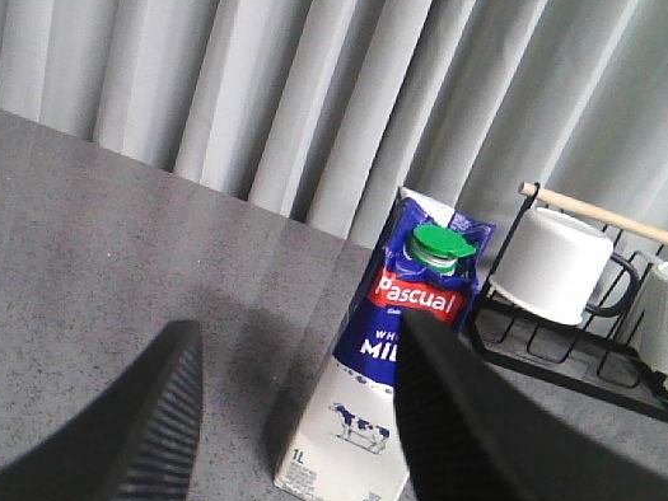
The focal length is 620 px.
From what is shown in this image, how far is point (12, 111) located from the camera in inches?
31.80

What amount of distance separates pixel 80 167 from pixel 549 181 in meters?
0.578

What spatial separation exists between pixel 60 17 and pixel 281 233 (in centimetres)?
39.5

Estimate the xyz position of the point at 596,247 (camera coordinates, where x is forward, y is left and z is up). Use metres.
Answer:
(0.595, -0.244, 0.004)

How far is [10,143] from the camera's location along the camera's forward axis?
0.730m

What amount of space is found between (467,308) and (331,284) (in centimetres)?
35.1

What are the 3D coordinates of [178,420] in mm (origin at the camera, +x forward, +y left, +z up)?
(98, 24, -26)

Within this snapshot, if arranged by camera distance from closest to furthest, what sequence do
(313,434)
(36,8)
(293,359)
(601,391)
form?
(313,434) → (293,359) → (601,391) → (36,8)

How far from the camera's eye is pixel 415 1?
0.692 m

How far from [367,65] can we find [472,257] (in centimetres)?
45.1

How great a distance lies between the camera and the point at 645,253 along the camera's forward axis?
651 mm

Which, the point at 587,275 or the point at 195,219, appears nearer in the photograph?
the point at 587,275

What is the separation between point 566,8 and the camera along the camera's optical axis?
2.312ft

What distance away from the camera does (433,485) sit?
97 millimetres

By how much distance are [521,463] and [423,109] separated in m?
0.702

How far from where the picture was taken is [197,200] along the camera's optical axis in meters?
0.771

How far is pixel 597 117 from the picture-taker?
761 millimetres

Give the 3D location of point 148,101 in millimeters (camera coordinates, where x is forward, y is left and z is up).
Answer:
(798, 243, 195)

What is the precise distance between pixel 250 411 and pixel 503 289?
0.295 m

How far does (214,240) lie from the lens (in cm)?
68.8

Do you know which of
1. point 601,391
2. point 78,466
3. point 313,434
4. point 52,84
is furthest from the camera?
point 52,84

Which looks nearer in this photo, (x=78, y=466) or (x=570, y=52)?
(x=78, y=466)

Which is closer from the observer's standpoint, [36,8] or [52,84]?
[36,8]
